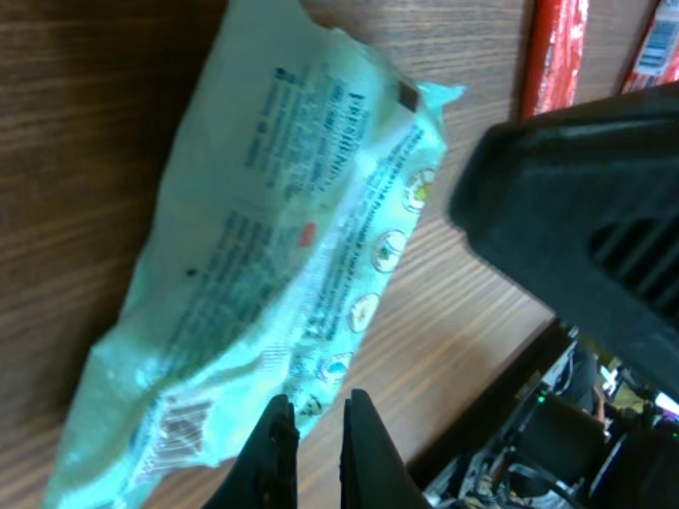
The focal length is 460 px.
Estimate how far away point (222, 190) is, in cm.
8.7
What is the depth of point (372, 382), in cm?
22.2
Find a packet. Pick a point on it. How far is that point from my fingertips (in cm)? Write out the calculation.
Where the fingertips would meet: pixel (315, 418), depth ≈ 9.5 cm
Packet: pixel (309, 149), depth ≈ 8.7 cm
Ahead = object depth − fingertip depth = 8.7 − 9.5 = -0.8 cm
Right of the fingertips ≈ -0.1 cm
Down from the fingertips ≈ -5.4 cm
Total distance = √(ahead² + right² + down²) = √((-0.8)² + (-0.1)² + (-5.4)²) = 5.5 cm
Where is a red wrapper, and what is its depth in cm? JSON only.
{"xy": [543, 55], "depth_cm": 18.1}
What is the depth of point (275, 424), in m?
0.078
